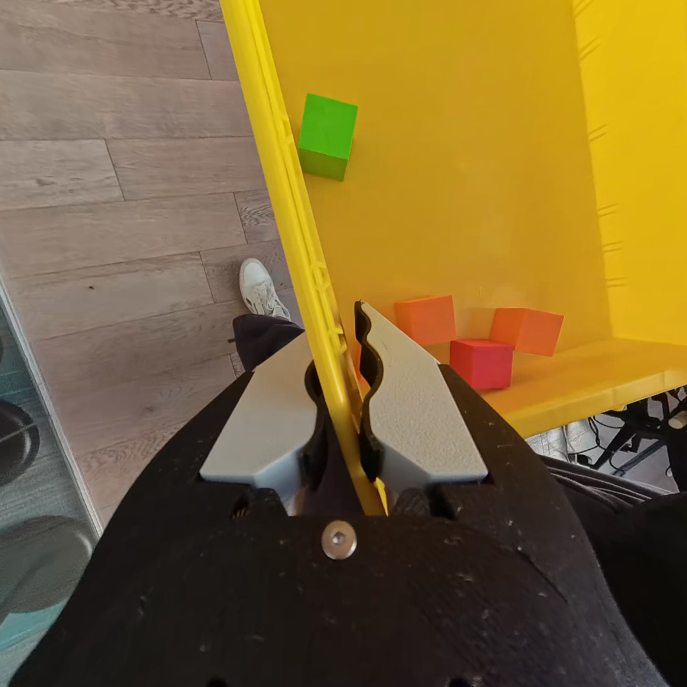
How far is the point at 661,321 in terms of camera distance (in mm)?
188

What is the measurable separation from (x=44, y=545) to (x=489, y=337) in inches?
48.27

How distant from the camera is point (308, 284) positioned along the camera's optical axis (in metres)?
0.084

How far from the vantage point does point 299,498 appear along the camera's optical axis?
237 millimetres

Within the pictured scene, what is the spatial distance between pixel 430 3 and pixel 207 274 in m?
0.903

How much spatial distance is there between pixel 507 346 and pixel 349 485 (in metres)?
0.149

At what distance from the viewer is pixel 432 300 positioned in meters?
0.159

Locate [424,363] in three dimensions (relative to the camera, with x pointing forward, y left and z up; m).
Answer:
(0.097, -0.027, -0.007)

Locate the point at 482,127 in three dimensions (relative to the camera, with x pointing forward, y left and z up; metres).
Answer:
(0.175, -0.085, 0.131)

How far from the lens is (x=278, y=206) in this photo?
3.35 inches

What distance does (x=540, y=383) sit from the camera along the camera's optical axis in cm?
17.7

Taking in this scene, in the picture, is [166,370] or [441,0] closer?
[441,0]

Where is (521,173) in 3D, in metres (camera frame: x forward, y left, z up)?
(0.185, -0.114, 0.109)

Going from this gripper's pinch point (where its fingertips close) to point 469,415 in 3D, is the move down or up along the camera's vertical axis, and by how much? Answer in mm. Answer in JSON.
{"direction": "down", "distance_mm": 34}

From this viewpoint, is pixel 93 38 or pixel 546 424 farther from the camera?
pixel 93 38

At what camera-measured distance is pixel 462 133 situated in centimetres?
17.3

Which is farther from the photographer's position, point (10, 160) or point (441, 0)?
point (10, 160)

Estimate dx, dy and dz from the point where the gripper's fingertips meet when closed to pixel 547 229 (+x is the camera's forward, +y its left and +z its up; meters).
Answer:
(0.041, -0.137, 0.062)

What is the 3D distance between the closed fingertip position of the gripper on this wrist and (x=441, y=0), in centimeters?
18.6

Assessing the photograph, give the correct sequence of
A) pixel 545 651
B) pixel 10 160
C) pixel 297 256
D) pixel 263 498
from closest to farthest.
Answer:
pixel 545 651, pixel 263 498, pixel 297 256, pixel 10 160

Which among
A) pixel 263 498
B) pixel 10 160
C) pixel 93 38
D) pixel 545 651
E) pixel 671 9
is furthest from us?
pixel 93 38

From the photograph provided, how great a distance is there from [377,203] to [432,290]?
2.40 inches

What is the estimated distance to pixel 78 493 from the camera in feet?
2.682

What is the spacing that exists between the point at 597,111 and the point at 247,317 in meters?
0.719

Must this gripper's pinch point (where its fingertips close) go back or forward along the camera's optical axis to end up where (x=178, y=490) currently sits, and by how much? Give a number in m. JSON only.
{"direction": "back", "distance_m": 0.091}

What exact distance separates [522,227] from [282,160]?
0.569 ft

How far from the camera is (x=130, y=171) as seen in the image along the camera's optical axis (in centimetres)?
83.5
